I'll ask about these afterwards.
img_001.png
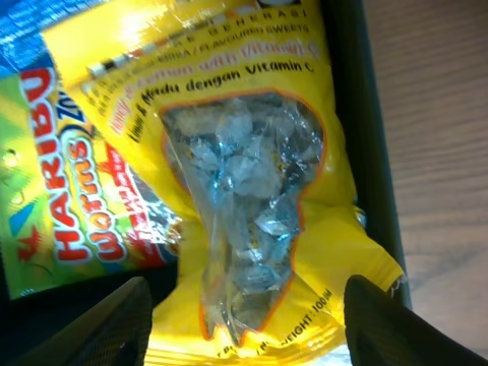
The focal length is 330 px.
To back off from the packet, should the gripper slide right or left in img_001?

right

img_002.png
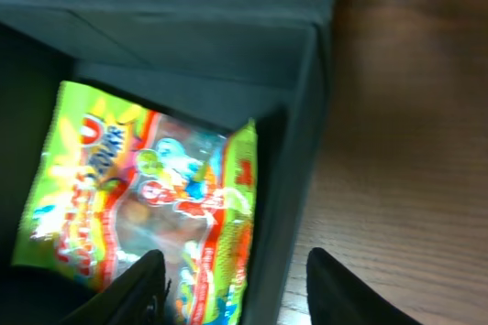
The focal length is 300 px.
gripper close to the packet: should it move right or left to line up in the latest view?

left

